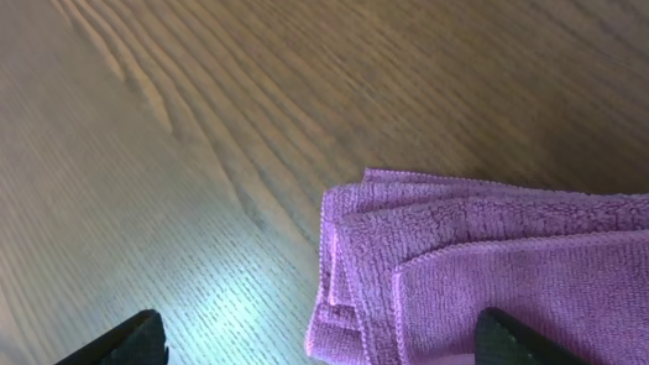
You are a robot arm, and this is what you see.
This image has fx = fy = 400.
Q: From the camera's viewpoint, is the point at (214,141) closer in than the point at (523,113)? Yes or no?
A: No.
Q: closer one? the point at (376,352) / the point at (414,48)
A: point at (376,352)
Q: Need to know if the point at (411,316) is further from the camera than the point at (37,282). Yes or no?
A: No.
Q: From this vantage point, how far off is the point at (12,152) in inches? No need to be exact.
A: 12
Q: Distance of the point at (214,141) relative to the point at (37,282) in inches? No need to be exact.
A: 7
